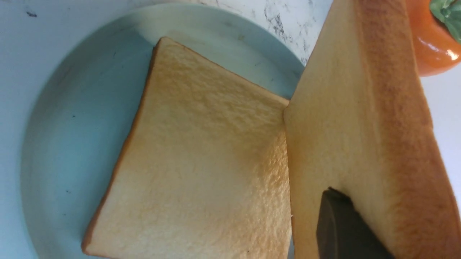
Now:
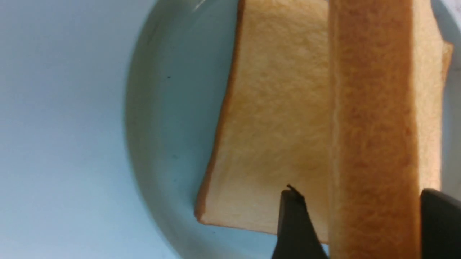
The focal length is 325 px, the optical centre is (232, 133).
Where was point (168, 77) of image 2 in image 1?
[72, 116]
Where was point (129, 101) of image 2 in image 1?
[28, 134]
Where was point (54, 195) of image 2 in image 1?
out of view
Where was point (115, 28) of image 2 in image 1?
[25, 67]
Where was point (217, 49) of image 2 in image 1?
[123, 97]
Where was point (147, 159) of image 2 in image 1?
[38, 192]
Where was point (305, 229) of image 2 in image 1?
on the gripper
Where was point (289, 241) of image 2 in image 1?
on the gripper
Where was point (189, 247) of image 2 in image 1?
out of view
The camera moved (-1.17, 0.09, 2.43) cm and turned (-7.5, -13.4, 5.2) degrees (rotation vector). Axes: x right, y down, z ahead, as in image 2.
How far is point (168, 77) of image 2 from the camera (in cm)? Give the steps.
In image 1: (72, 116)
Lens distortion: small
Corrected for the turn = (72, 116) rotated by (7.5, 13.4, -5.2) degrees = (154, 86)
Shift in x = 154 - 168 = -14 px
Pixels from centre = 154 - 232 = -78 px
Depth = (focal length × move right - pixels from centre × move ahead) / shift = (325 × (-1.17) - (-78) × 2.43) / (-14) = (-380.25 - (-189.54)) / (-14) = -190.71 / (-14) = 13.6 cm
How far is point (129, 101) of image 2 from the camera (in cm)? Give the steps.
In image 1: (28, 134)
Lens distortion: small
Corrected for the turn = (28, 134) rotated by (7.5, 13.4, -5.2) degrees = (120, 107)
Shift in x = 120 - 129 = -9 px, too small to triangulate
Estimated depth ≈ 14.4 cm
